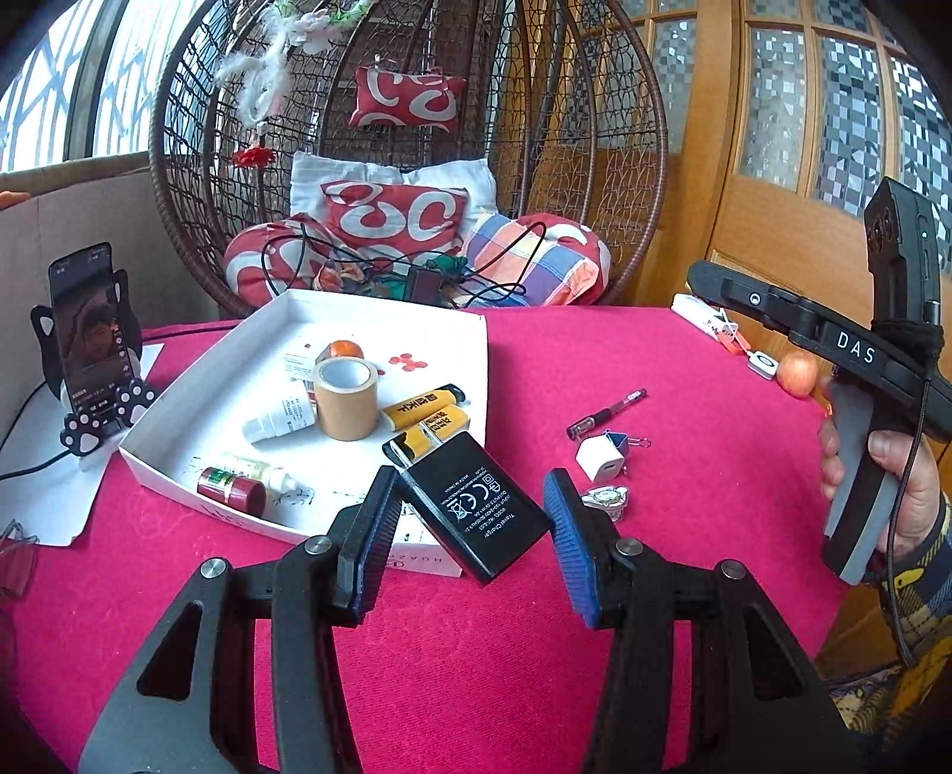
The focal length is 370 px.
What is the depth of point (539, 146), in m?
0.871
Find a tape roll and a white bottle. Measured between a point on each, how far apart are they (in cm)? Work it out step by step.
Tape roll: at (345, 420), depth ≈ 26.0 cm
White bottle: at (262, 471), depth ≈ 20.8 cm
Gap in the image plane ≈ 5.3 cm
Depth gap = 26.0 − 20.8 = 5.2 cm
Total distance = √(gap in the image plane² + depth gap²) = √(5.3² + 5.2²) = 7.4 cm
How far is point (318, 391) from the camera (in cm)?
25.2
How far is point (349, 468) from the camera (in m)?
0.250
